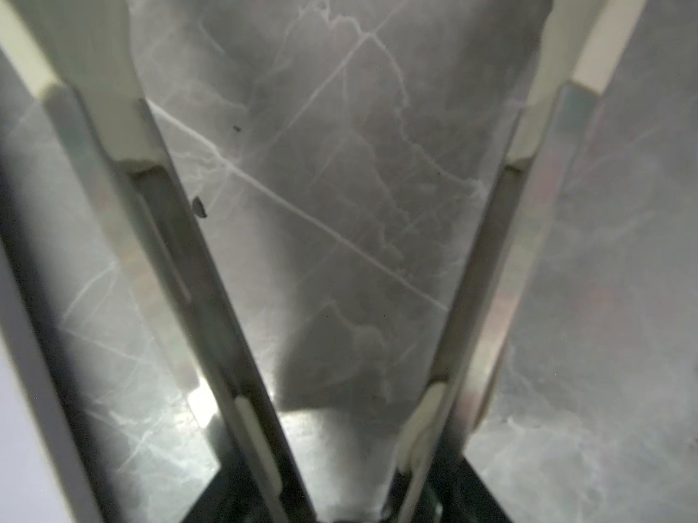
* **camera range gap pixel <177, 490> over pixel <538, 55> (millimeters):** 32
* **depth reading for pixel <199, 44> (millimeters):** 84
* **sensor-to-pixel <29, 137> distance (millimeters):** 89
